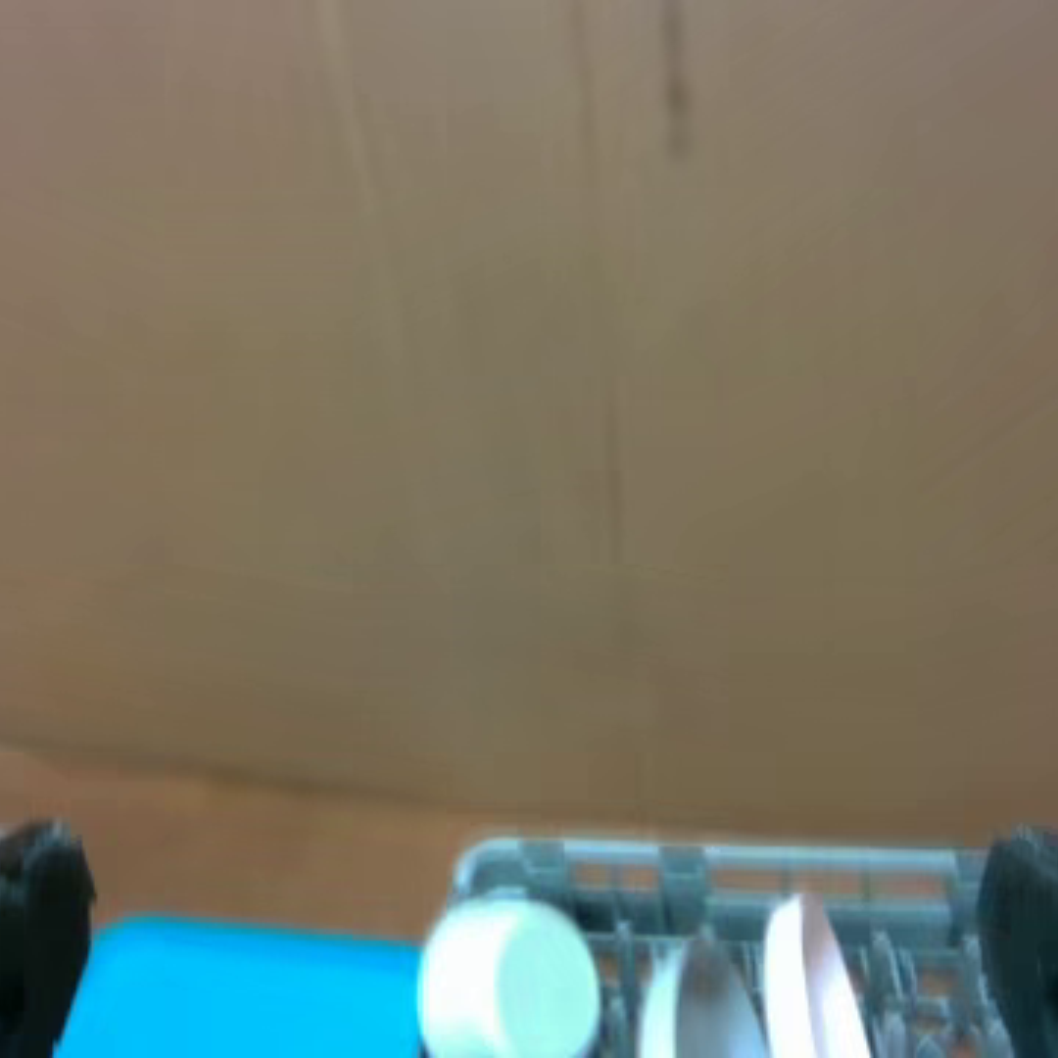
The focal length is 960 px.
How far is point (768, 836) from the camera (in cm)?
76.5
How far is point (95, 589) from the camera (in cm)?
83.0
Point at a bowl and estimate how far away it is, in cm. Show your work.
Pixel: (504, 974)
Opposite edges: (418, 977), (598, 977)
Span in the image = 598 - 418 = 180 px
Physical span: about 11.1 cm
Distance = focal length * physical span / span in the image = 960 * 11.1 / 180 = 59.2 cm
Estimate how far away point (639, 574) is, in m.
0.672
